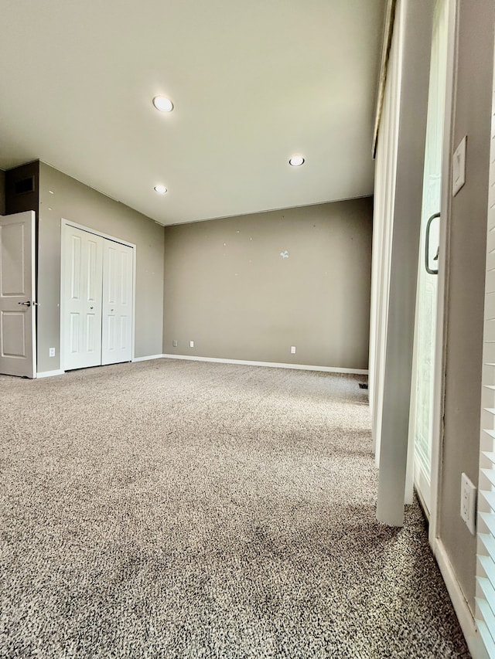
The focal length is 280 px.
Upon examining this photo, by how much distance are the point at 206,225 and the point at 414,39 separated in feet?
15.1

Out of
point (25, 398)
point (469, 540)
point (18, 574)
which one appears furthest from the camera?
point (25, 398)

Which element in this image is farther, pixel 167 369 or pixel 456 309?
pixel 167 369

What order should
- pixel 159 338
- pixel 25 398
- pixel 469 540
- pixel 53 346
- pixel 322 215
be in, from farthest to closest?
pixel 159 338, pixel 322 215, pixel 53 346, pixel 25 398, pixel 469 540

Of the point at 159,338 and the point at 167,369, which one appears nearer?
the point at 167,369

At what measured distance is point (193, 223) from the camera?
17.5 ft

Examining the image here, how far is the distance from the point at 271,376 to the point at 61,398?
2450mm

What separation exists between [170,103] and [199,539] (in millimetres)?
3148

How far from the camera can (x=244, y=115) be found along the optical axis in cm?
258

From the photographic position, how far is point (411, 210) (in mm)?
951

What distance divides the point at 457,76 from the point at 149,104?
8.51 ft

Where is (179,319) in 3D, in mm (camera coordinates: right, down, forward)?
(-1341, -199, 5461)

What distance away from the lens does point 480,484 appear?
1.84 ft

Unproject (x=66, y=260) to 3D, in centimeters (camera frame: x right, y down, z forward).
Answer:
(-246, -94, 375)

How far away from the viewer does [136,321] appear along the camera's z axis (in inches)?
196

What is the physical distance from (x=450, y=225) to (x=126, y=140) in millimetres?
3392

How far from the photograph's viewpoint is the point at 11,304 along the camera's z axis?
3502mm

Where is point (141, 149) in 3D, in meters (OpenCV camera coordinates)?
(-1.20, -2.05, 3.13)

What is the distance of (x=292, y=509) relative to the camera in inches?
41.1

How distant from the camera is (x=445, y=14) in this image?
115cm

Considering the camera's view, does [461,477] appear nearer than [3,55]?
Yes

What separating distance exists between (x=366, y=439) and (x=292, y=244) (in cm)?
358

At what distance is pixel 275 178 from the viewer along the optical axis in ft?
12.2
